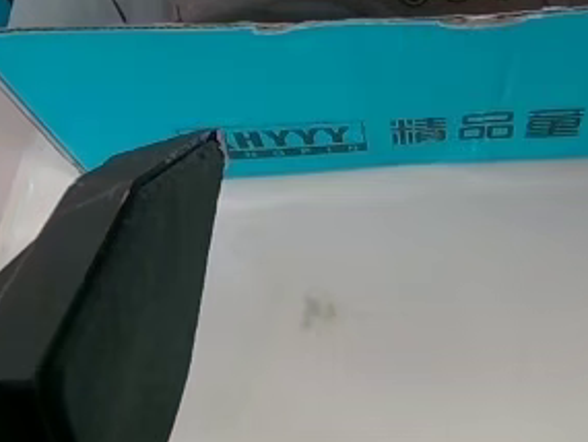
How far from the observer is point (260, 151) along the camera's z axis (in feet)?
0.727

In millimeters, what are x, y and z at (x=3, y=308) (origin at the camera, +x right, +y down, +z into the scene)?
(-23, 7, 70)

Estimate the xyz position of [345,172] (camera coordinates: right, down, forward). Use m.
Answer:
(0.015, -0.014, 0.234)

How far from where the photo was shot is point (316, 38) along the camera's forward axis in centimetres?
17.0

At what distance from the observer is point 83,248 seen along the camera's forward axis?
0.074 meters

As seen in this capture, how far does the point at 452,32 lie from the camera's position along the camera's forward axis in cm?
16.5

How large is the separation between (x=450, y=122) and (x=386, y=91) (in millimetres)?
24

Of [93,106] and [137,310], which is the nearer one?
[137,310]

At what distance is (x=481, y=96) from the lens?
0.191 metres

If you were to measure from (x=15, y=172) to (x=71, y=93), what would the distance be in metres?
0.056

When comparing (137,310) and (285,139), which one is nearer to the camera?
(137,310)

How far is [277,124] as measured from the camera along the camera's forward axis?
207mm

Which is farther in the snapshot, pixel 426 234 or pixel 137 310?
pixel 426 234

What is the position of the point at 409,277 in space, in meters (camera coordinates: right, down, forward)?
(0.032, 0.015, 0.223)

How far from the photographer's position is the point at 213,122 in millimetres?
206

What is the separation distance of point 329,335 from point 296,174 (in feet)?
0.153

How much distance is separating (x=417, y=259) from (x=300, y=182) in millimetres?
40

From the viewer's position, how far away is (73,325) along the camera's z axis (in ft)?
0.223

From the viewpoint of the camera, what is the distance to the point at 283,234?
0.232 meters
